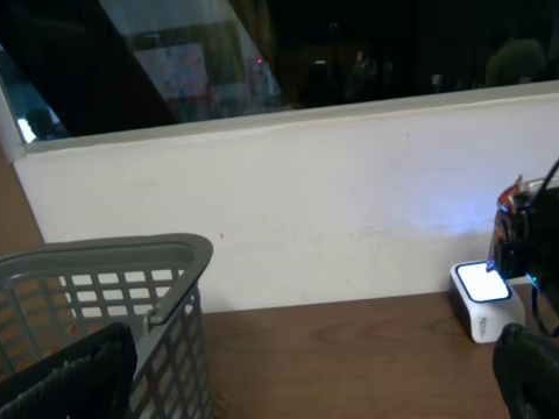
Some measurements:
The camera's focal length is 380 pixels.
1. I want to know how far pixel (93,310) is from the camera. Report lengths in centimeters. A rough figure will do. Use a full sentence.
Pixel (93,310) has a depth from the camera of 49 cm.
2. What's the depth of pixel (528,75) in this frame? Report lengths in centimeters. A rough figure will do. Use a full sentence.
From the lens, pixel (528,75) is about 61 cm away.
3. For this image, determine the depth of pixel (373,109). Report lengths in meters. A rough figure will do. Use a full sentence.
Pixel (373,109) is at a depth of 0.64 m.
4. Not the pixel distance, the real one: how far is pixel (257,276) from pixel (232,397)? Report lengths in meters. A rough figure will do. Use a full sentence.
The straight-line distance between pixel (257,276) and pixel (232,397) is 0.23 m.
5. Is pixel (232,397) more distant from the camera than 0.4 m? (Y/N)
Y.
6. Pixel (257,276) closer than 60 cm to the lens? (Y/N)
N.
